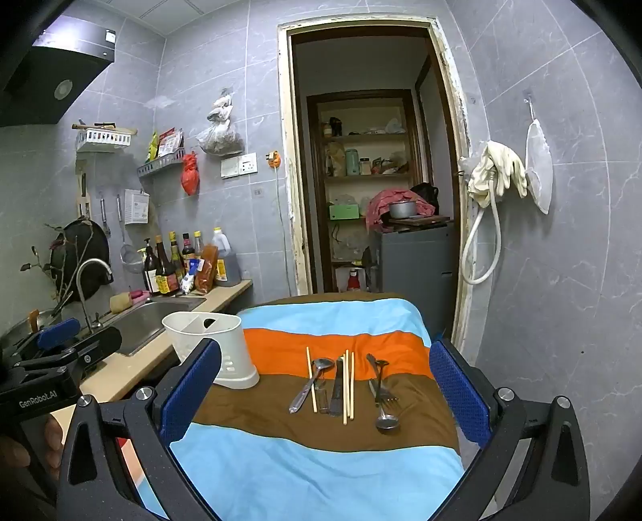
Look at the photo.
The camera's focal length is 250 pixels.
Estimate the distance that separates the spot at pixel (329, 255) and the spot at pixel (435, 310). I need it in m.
1.169
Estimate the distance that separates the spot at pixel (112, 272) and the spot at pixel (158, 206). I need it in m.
0.437
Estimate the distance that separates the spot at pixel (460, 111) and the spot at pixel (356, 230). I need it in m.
1.564
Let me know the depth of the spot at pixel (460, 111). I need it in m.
0.741
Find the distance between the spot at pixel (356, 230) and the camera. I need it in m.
2.257
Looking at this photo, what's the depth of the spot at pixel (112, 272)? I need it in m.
0.785
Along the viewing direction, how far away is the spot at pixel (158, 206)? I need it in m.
1.051
